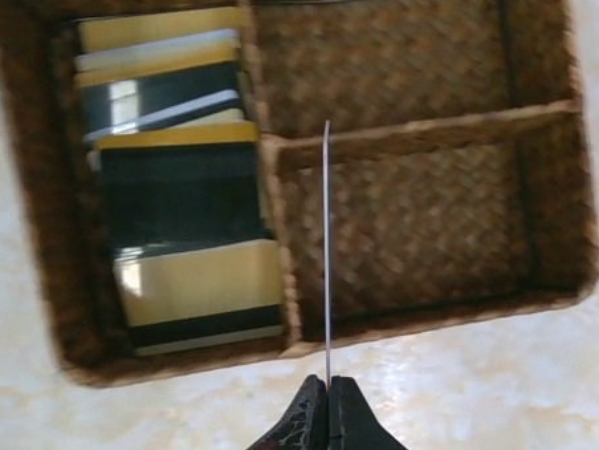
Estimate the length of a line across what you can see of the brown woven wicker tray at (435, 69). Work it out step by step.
Physical size ≈ 25.9 cm
Edges: (22, 188), (580, 101)
Size in the image = √((580 − 22)² + (188 − 101)²) = 565 px
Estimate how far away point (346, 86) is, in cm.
33.0
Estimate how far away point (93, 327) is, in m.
0.30
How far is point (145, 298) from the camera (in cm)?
31.7
